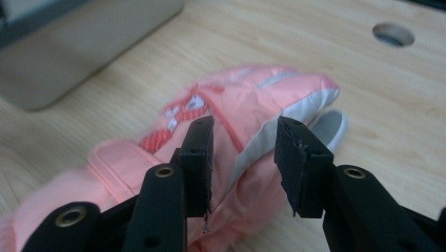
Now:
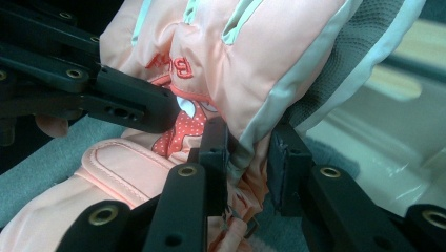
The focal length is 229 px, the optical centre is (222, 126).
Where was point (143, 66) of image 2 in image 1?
out of view
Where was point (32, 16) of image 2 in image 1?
moved
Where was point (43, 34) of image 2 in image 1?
moved
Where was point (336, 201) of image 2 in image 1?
on the gripper
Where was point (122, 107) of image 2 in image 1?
moved
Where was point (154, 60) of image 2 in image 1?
out of view
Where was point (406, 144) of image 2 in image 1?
out of view
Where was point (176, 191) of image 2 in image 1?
on the gripper
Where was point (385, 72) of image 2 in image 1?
out of view
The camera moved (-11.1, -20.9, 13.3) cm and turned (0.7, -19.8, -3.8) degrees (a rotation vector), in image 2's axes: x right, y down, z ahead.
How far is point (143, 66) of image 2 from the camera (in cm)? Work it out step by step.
In image 1: out of view, so can't triangulate
Estimated depth ≈ 10.1 cm
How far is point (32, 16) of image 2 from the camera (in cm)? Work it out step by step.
In image 1: it moved, so can't triangulate
Estimated depth ≈ 10.7 cm
